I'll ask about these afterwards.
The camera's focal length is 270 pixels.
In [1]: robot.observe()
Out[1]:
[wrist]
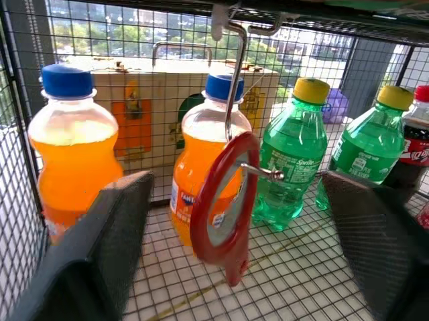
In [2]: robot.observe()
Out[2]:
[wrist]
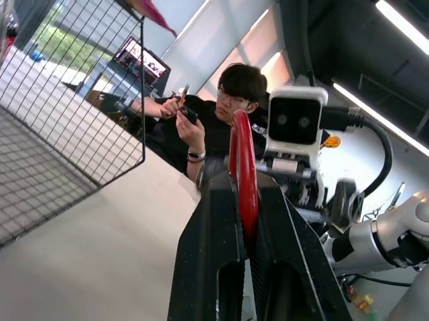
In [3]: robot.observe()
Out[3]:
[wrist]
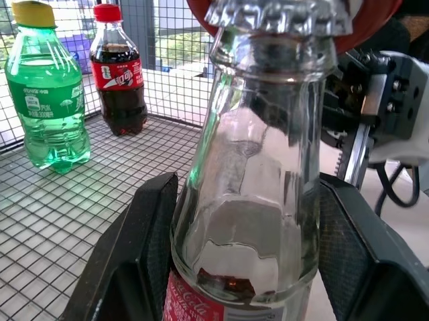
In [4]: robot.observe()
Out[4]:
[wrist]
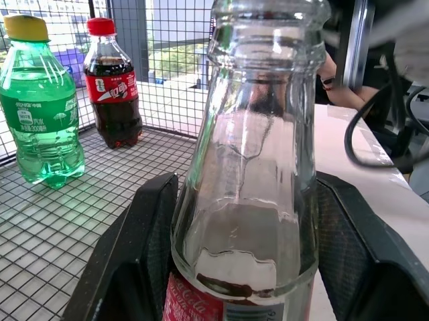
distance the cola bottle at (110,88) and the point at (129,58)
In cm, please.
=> 4.6 cm
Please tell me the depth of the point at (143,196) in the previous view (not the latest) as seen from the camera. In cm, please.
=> 7.7 cm
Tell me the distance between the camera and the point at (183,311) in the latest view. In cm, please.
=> 7.5 cm
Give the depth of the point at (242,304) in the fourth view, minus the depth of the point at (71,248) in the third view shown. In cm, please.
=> -13.9 cm
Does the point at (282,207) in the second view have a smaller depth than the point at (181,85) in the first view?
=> Yes
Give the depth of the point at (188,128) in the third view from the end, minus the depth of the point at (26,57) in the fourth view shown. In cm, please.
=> 65.3 cm
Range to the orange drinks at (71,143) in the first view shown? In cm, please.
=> 16.9 cm
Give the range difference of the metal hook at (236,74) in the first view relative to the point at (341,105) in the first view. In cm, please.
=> -47.6 cm
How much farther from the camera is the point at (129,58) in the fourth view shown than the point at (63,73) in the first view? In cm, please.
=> 16.2 cm
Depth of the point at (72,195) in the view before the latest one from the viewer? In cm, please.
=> 25.7 cm
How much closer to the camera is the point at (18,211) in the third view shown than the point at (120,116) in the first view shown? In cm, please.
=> 8.8 cm
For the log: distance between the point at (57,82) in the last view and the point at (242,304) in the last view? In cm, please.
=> 25.3 cm
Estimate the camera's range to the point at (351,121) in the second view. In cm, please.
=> 20.3 cm
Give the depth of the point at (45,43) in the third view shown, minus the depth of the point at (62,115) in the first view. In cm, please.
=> 6.0 cm
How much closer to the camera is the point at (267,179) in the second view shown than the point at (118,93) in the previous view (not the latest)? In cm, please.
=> 24.5 cm
